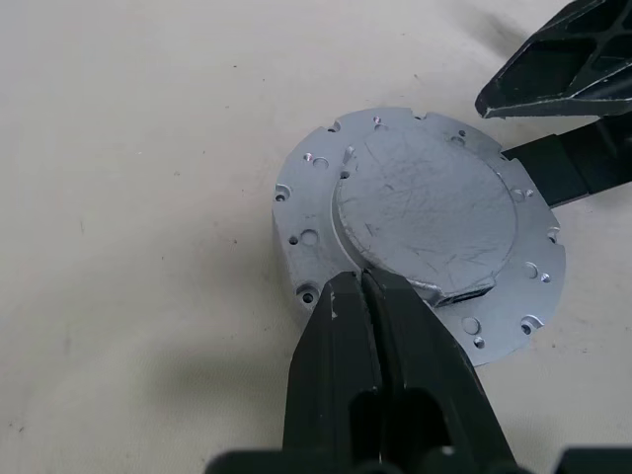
how far away is the motor housing at pixel [420, 232] from the camera in this shot
Answer in cm. Round it. Tell me briefly. The motor housing at pixel [420, 232] is at a depth of 11cm.
ok so point [292, 259] and point [175, 181], which one is further away from the camera in this shot
Tell me briefly. Seen from the camera, of point [292, 259] and point [175, 181] the further one is point [175, 181].
Measure how much further back point [52, 420] is relative to point [411, 343]. Answer in cm. Round it. Tell me briefly. The range offset of point [52, 420] beyond point [411, 343] is 4cm.
Between point [493, 328] and point [389, 59], which is further from where the shot was taken? Tell me briefly. Of the pair point [389, 59] and point [493, 328], the one farther out is point [389, 59].
